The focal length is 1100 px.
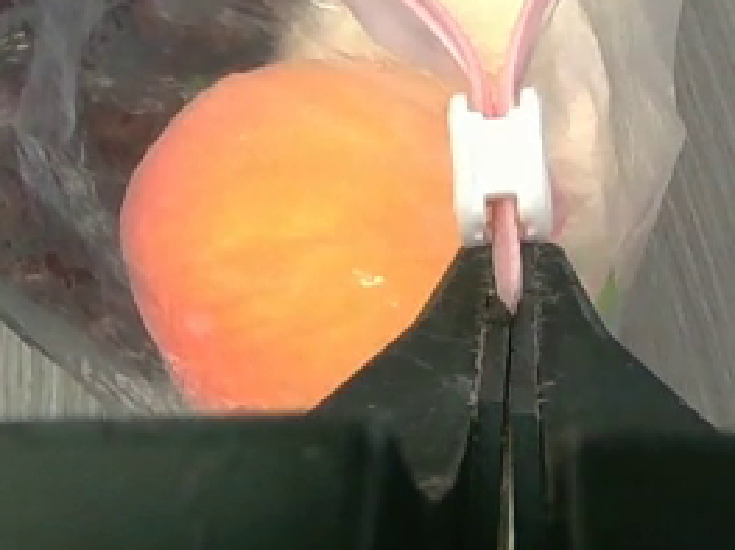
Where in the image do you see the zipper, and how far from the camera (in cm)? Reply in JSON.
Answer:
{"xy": [498, 157], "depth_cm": 12.5}

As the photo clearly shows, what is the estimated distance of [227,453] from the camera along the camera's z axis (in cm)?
3.7

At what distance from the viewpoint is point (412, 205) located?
0.17 m

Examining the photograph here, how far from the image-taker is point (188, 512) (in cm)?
3.6

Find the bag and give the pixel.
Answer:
(57, 32)

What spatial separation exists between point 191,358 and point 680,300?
0.29 m

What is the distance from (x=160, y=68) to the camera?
8.92 inches

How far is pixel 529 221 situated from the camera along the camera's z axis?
0.12 metres

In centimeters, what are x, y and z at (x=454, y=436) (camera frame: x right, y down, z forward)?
(0.7, 1.2, 8.3)

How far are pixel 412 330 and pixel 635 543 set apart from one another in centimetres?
7.6

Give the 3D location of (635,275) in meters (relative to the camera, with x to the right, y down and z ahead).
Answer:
(0.101, 0.000, 0.408)

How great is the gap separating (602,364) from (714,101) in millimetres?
400

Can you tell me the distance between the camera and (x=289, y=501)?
3.6cm

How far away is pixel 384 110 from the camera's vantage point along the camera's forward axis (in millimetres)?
184

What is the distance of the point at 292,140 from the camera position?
0.18 m
